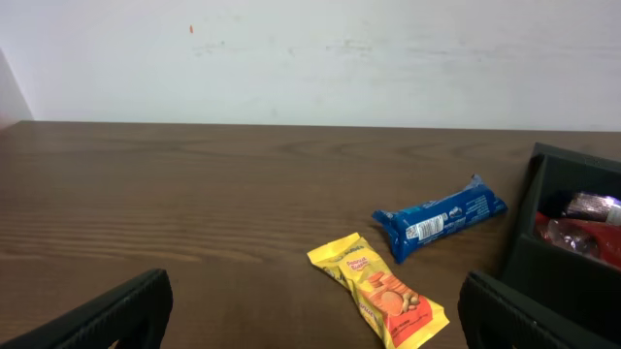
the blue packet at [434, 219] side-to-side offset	Right 5.0 inches.
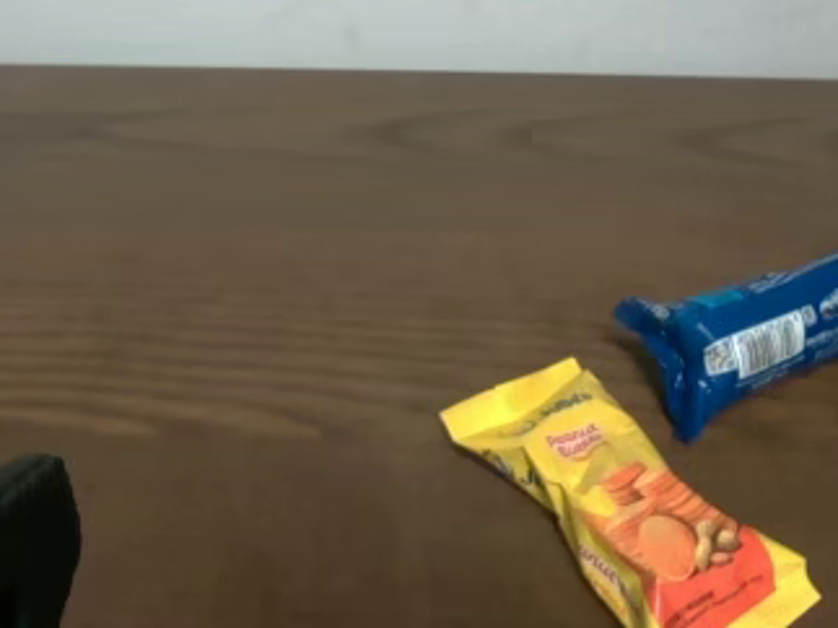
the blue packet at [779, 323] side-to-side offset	Right 4.9 inches.
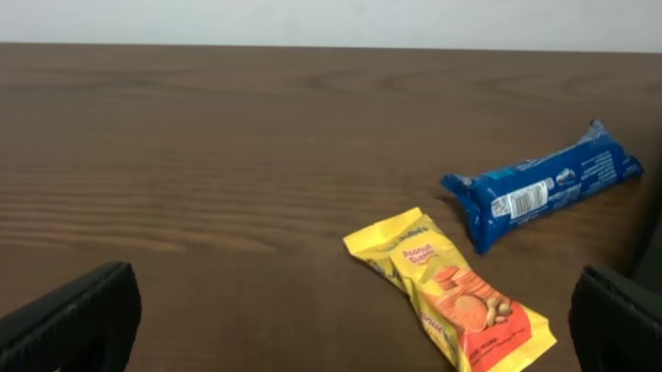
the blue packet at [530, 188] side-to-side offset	Right 4.8 inches.
